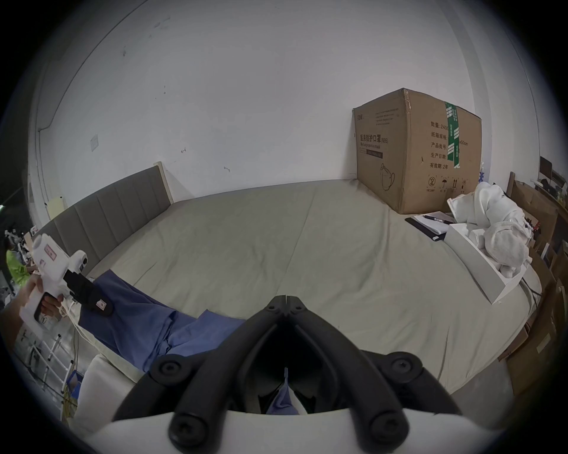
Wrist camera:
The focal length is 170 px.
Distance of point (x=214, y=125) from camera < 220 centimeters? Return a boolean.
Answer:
True
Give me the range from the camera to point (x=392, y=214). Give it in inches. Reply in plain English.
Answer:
From where the picture was taken, point (x=392, y=214) is about 22.5 inches away.
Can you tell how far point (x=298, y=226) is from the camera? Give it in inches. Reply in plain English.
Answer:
The distance between the lens and point (x=298, y=226) is 23.0 inches.
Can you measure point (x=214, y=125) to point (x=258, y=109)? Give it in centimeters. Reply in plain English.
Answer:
The vector from point (x=214, y=125) to point (x=258, y=109) has a length of 32.9 centimeters.
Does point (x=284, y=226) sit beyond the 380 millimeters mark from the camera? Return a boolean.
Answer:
True
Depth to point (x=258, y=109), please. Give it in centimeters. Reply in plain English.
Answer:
Along the camera's viewing axis, point (x=258, y=109) is 92.1 centimeters out.
